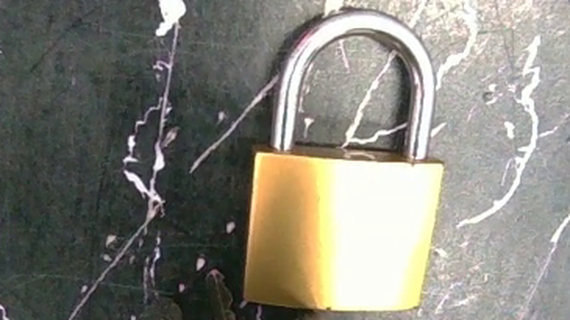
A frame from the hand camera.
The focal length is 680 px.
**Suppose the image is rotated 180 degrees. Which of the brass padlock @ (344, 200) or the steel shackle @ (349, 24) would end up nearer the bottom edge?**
the steel shackle

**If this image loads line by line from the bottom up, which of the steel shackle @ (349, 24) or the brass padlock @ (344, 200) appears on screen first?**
the brass padlock

